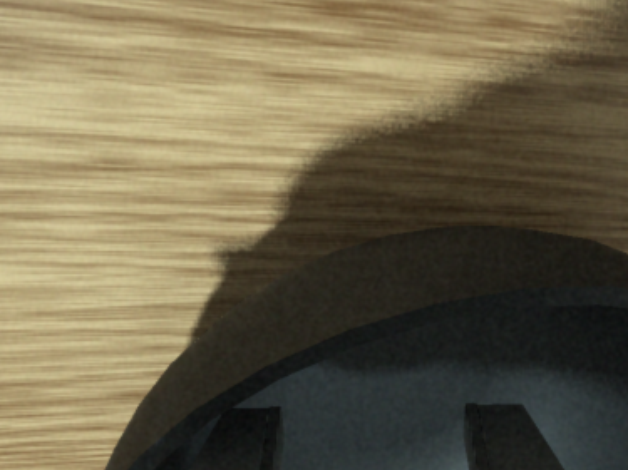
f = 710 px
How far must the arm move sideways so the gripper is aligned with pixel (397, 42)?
right 0.4 cm
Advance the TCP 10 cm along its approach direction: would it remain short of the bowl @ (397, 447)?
no
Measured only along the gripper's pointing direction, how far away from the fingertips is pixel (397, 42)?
around 3.5 cm
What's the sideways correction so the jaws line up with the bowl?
right 0.7 cm
